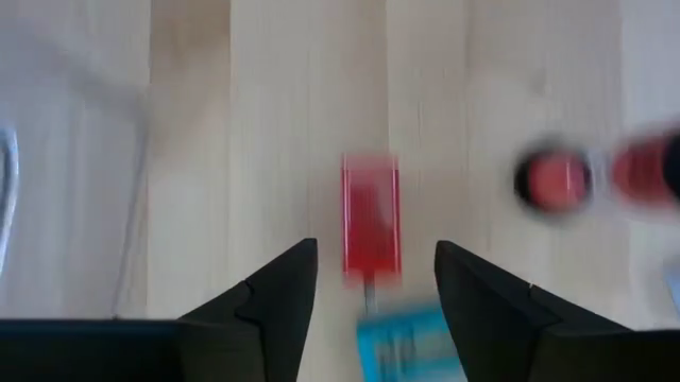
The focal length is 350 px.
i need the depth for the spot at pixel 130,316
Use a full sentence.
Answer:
Relative to the camera, the spot at pixel 130,316 sits at a depth of 0.194 m.
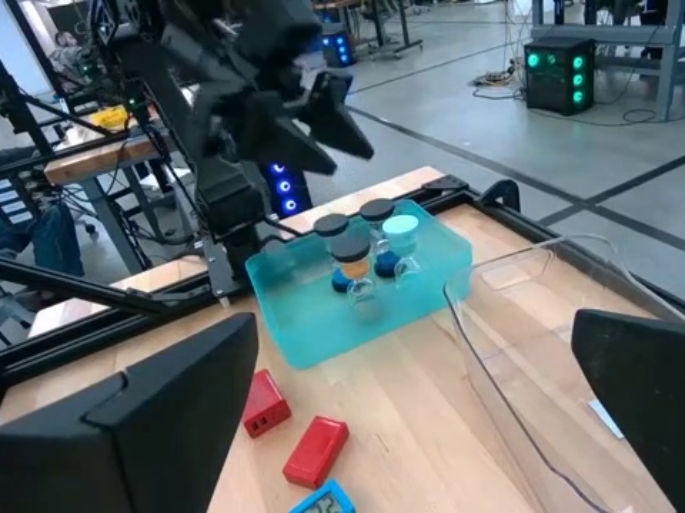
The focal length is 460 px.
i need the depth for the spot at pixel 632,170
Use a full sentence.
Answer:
Relative to the camera, the spot at pixel 632,170 sits at a depth of 2.383 m.
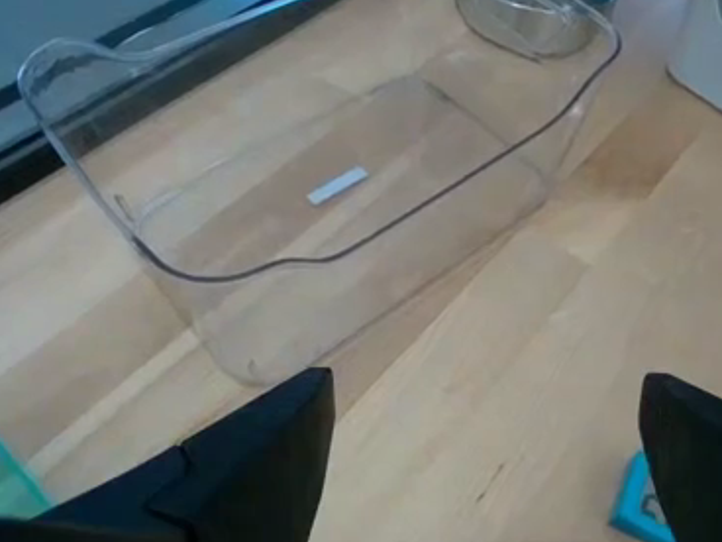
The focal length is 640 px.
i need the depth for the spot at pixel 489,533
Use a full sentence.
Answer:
Relative to the camera, the spot at pixel 489,533 sits at a depth of 0.274 m.
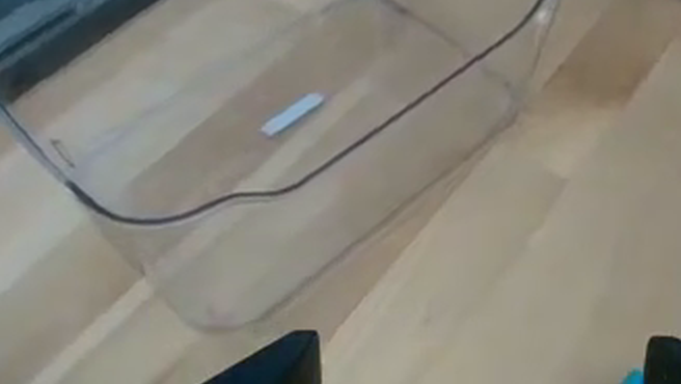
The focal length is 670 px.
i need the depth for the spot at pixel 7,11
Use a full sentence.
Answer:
Relative to the camera, the spot at pixel 7,11 sits at a depth of 0.400 m.
